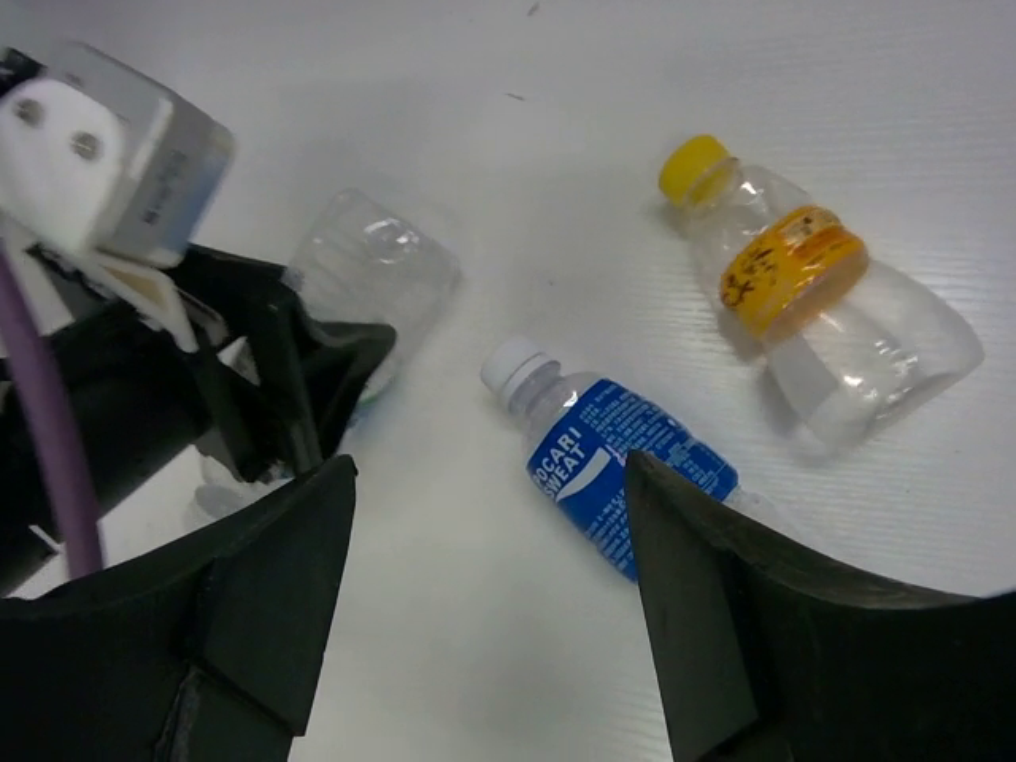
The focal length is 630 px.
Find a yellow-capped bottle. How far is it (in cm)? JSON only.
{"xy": [862, 345], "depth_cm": 24.6}
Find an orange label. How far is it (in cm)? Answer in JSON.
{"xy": [805, 261], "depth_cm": 24.0}
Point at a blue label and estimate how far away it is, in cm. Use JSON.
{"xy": [577, 464], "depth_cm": 25.3}
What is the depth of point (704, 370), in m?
0.30
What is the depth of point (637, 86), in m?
0.33
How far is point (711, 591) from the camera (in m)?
0.08
